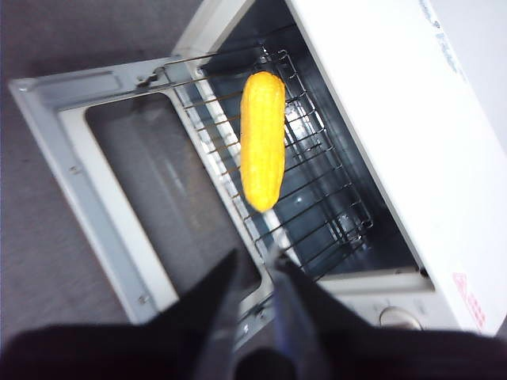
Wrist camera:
Distance of the corn at (x=263, y=99) from the lens?
A) 55.8 in
B) 26.7 in
C) 6.1 in
D) 12.8 in
D)
Give an estimate of the overall length of the corn at (x=263, y=99).
A) 2.5 in
B) 5.2 in
B)
how wide the corn at (x=263, y=99) is?
A) 1.5 in
B) 0.6 in
C) 0.9 in
D) 0.4 in
A)
